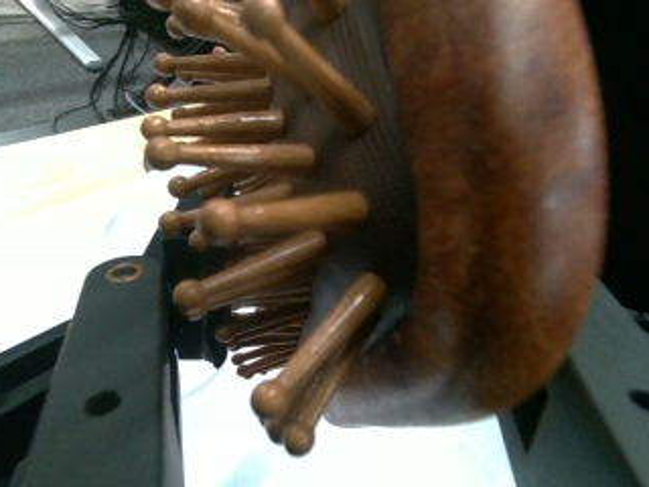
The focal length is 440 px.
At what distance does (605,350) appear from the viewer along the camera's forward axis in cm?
6.7

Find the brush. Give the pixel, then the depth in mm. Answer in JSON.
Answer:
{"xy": [485, 203], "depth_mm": 51}

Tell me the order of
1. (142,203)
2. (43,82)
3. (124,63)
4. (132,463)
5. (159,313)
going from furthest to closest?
(124,63)
(43,82)
(142,203)
(159,313)
(132,463)

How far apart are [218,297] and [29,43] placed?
1.85m

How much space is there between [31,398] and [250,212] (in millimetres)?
45

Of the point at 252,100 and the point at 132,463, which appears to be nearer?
the point at 132,463

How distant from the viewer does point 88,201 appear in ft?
1.26

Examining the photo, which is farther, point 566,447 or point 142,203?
point 142,203

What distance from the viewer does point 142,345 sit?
0.209 feet

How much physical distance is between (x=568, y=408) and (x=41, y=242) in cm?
37.6

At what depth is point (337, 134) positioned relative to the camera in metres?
0.07

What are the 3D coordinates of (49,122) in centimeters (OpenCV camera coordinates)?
(-84.3, -37.1, 127.7)

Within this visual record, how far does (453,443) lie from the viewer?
1.331ft

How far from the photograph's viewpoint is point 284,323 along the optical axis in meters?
0.10

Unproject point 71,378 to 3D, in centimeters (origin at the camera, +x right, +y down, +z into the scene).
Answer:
(-3.5, 1.9, 5.8)

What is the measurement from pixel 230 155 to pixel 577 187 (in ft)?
0.17

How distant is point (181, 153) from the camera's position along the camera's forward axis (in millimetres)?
75

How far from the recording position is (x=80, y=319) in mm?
68
